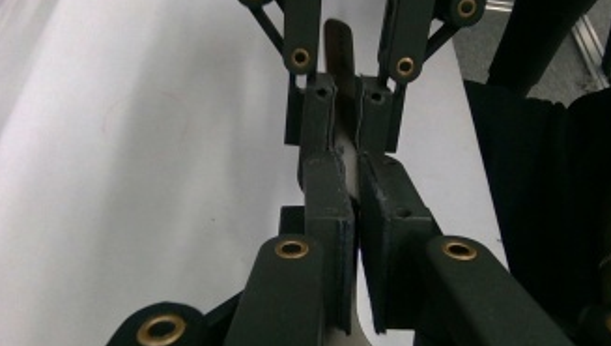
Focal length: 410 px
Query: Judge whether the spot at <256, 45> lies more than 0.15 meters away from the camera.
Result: yes
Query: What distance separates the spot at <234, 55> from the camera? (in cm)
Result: ~21.8 centimeters
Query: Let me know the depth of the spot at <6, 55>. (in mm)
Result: ~205 millimeters
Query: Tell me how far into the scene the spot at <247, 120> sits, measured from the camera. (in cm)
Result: ~19.9 centimeters
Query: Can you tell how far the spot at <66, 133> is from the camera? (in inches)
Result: ~7.4 inches
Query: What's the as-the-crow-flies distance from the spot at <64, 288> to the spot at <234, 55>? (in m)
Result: ~0.136 meters
